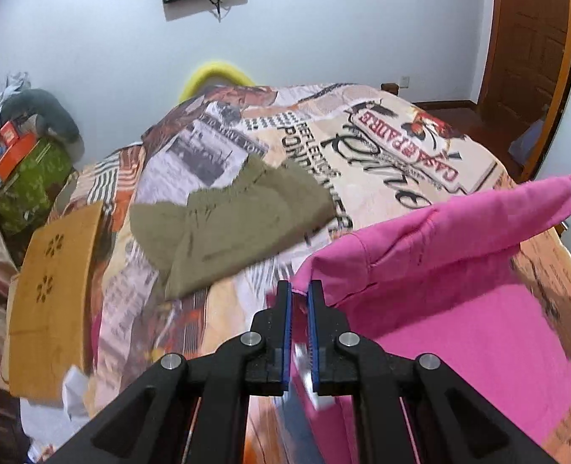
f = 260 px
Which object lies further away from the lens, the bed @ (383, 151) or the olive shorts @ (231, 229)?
That would be the bed.
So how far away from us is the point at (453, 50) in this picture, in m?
1.321m or so.
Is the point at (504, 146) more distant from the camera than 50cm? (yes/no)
Yes.
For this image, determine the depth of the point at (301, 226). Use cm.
33.5cm.
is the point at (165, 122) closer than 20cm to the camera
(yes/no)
No.
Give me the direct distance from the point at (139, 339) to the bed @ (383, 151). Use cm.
roughly 54.6cm
